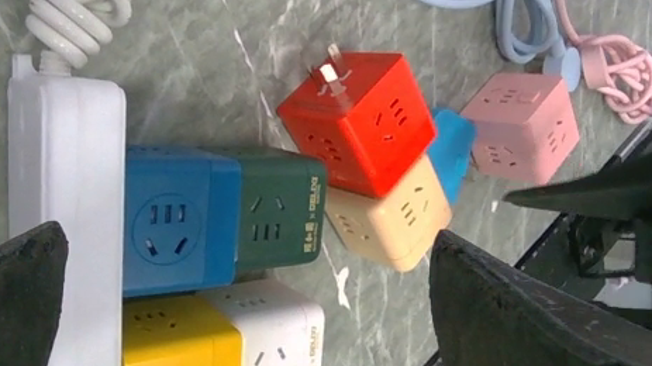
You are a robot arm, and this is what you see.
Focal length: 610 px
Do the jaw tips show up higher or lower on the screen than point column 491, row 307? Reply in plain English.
The jaw tips are higher in the image.
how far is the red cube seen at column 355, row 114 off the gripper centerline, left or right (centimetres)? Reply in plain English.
4.8 centimetres right to line up with the red cube seen at column 355, row 114.
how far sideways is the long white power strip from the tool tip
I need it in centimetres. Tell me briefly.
About 6.6 centimetres left, I think.
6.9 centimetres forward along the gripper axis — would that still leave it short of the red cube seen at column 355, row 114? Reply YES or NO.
YES.
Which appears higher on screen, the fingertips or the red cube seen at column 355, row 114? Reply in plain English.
In the picture, the red cube seen at column 355, row 114 appears higher than the fingertips.
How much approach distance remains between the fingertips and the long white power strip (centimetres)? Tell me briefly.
Estimated 6.7 centimetres.
